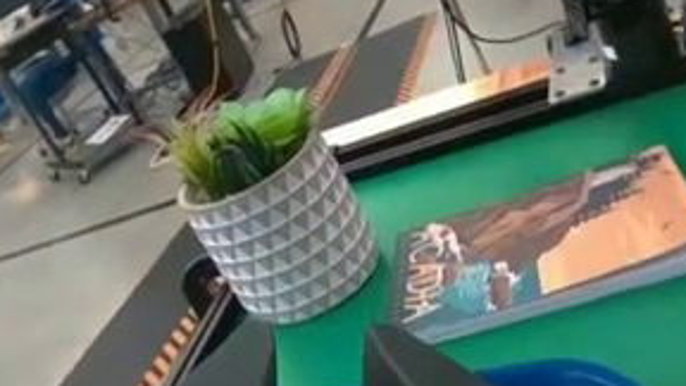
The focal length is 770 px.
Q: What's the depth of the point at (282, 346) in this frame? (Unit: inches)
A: 29.4in or so.
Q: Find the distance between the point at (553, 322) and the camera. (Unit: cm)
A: 62.0cm from the camera.
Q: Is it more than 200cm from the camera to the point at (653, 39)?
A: No
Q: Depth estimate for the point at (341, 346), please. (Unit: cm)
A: The camera is 70.8cm from the point at (341, 346).
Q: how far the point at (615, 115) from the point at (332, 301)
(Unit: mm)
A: About 360mm, straight-line.
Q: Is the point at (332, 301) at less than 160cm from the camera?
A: Yes
